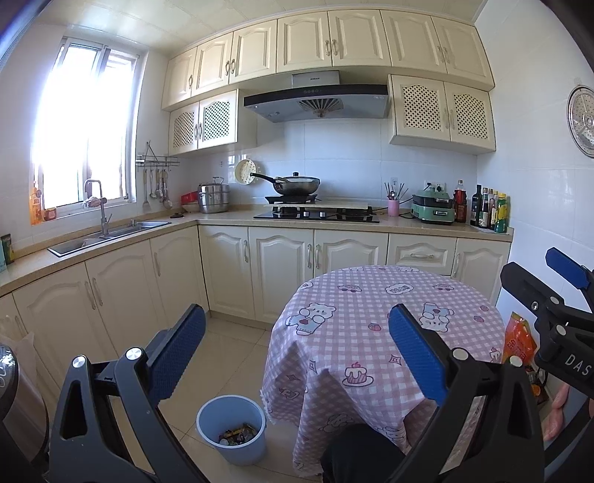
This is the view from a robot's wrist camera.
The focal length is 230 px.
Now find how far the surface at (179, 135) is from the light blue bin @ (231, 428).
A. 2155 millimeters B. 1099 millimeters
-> A.
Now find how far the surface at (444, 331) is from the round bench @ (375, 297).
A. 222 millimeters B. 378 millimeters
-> A.
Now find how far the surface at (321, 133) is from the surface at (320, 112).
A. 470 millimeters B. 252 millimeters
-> B.
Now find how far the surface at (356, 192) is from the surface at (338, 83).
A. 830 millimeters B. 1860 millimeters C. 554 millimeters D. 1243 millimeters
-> A.
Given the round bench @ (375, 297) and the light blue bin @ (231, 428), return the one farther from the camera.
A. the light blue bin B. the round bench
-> A.
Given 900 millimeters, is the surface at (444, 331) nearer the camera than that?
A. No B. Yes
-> B.
